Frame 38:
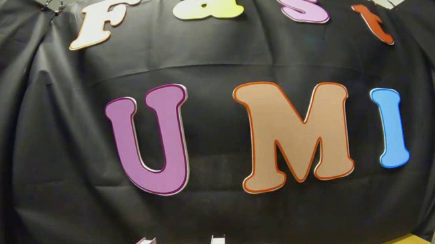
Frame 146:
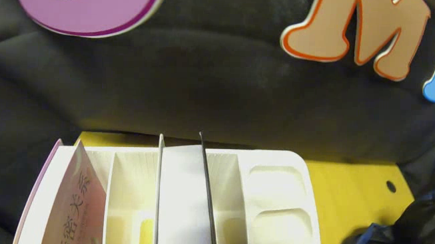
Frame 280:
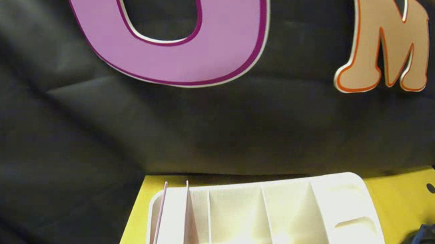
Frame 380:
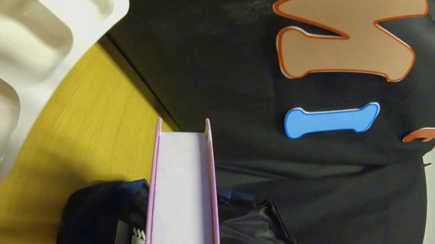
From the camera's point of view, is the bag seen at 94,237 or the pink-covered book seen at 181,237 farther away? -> bag
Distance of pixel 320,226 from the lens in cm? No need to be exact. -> 87
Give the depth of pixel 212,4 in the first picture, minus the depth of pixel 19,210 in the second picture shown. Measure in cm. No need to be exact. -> 42
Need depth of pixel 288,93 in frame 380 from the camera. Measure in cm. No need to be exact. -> 46
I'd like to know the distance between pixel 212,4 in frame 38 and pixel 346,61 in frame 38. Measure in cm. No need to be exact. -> 56
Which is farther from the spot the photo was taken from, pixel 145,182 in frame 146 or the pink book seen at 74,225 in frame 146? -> pixel 145,182 in frame 146
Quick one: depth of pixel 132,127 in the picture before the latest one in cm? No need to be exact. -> 37
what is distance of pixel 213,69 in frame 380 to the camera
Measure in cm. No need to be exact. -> 41
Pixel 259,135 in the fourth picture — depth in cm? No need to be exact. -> 62
